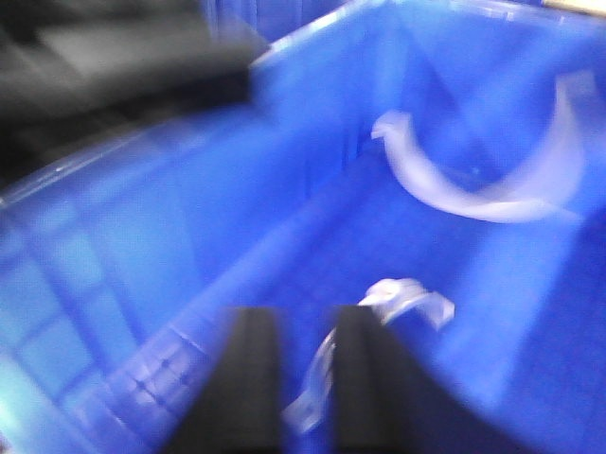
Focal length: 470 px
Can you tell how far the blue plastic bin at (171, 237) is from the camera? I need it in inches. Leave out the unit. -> 12.5
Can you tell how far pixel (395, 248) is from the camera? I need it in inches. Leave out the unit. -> 16.2
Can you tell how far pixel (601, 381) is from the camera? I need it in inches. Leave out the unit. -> 12.3
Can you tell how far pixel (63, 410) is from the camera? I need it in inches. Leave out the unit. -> 11.8
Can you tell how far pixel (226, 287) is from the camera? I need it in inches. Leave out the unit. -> 15.0
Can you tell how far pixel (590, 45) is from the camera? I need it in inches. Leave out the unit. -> 14.3
